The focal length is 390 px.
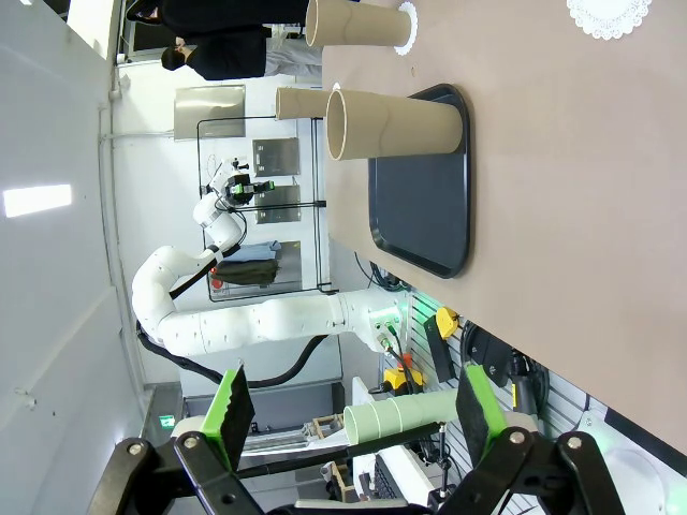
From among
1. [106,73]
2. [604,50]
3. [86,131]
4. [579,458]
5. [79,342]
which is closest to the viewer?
[579,458]

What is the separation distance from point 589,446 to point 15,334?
302.4 centimetres

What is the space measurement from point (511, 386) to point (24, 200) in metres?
3.160

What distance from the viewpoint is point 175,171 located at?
13.094 ft

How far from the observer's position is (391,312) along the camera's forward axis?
3.298ft

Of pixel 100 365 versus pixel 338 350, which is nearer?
pixel 100 365

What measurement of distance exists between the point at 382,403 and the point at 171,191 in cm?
400.6

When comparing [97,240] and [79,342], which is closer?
[79,342]

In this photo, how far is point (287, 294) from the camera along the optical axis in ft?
14.493

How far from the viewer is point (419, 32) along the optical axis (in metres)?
0.518

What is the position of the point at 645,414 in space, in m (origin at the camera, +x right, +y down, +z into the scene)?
(0.245, 0.121, 0.234)

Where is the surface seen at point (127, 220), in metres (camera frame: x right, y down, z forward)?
(-2.496, -0.525, 3.973)

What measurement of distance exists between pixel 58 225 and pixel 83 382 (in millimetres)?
1419

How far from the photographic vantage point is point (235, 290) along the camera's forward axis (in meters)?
4.241

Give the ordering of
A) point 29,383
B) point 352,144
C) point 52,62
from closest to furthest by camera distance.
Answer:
point 352,144 → point 29,383 → point 52,62

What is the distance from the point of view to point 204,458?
0.287 feet

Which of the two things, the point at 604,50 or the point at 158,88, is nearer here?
the point at 604,50

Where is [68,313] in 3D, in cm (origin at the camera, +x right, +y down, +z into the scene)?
(-243.6, 41.8, 280.9)

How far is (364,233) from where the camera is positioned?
86.0 centimetres

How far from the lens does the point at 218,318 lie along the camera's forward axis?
942 millimetres

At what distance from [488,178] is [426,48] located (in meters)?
0.240

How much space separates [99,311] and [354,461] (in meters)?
3.309

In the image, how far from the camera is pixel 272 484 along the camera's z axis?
119.05 inches
